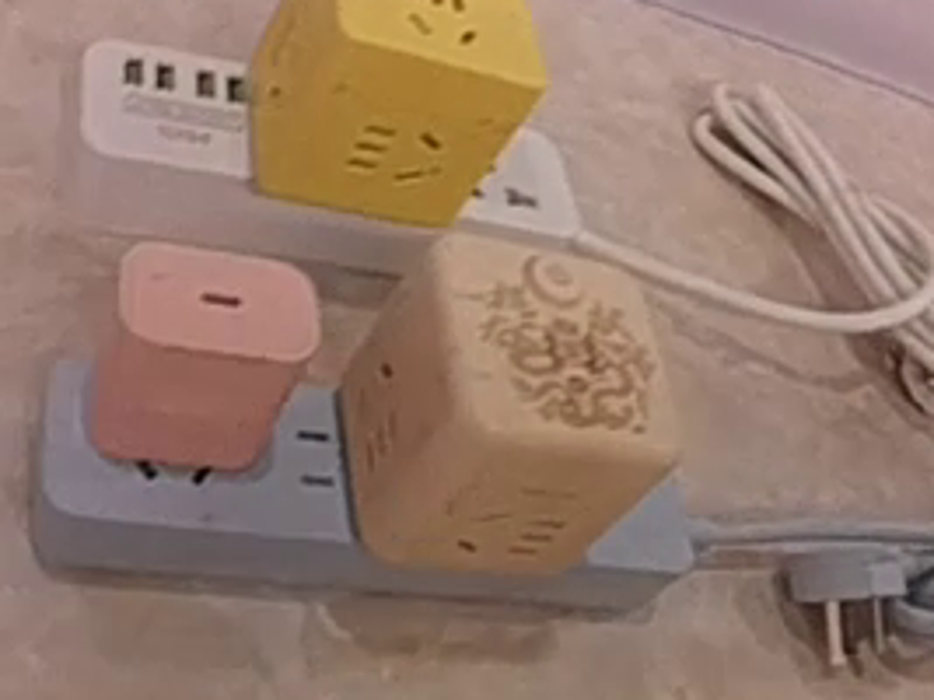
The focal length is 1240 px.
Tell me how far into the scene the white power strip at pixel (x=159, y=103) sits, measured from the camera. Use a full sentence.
From the lens, the white power strip at pixel (x=159, y=103) is about 0.317 m away.
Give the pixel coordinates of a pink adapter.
(x=204, y=348)
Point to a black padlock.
I can't tell, because I don't see any black padlock.
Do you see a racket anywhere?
No.
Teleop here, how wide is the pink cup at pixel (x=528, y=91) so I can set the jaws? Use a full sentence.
I can't see the pink cup here.
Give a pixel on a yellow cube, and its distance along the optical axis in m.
(x=404, y=61), 0.286 m
